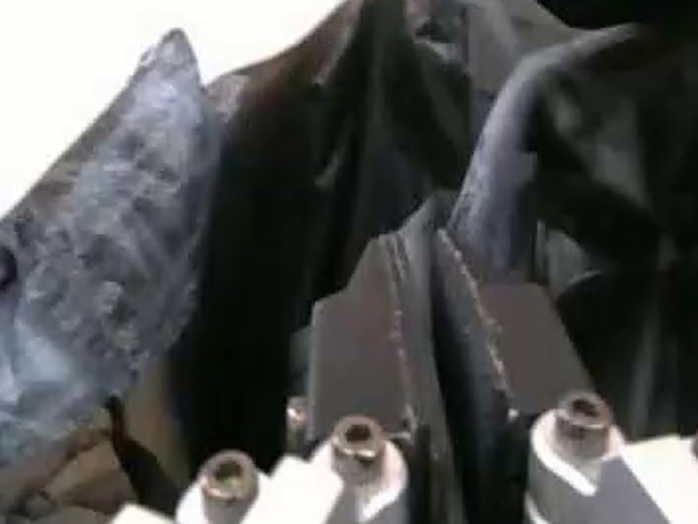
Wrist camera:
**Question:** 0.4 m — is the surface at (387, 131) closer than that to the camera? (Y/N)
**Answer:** Y

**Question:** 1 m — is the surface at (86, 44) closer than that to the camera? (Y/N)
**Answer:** Y

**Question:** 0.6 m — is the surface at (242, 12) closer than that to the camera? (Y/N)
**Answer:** Y

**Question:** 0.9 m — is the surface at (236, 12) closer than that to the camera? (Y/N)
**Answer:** Y

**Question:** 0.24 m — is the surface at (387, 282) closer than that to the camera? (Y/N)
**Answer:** Y

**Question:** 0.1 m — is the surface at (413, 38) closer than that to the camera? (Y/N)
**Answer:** N

